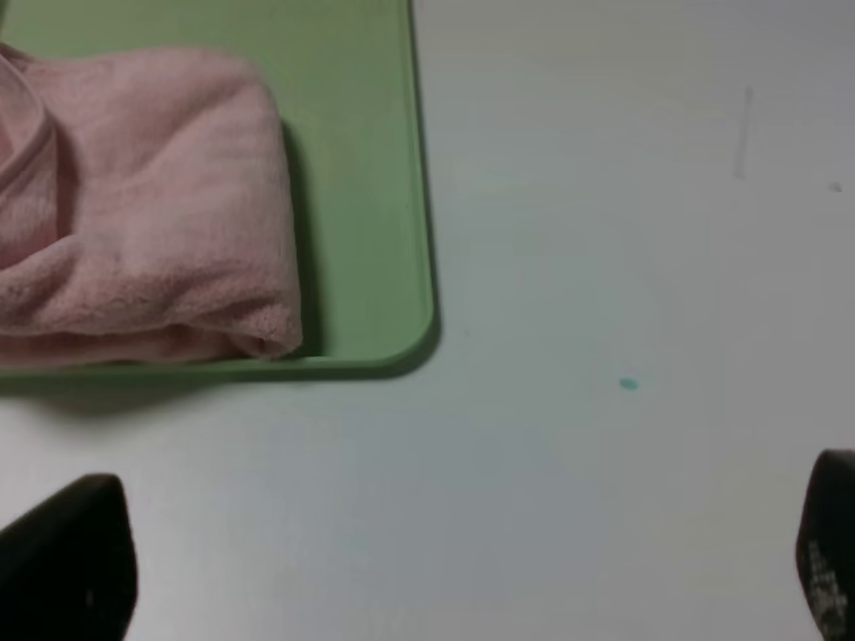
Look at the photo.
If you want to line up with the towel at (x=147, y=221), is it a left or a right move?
I'd say left.
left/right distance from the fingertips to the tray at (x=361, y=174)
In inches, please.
Close to 1.7 in to the left.
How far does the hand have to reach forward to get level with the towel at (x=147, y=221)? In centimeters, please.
The towel at (x=147, y=221) is 26.1 cm ahead.
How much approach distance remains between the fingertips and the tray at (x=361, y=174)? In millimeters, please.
Roughly 373 mm.
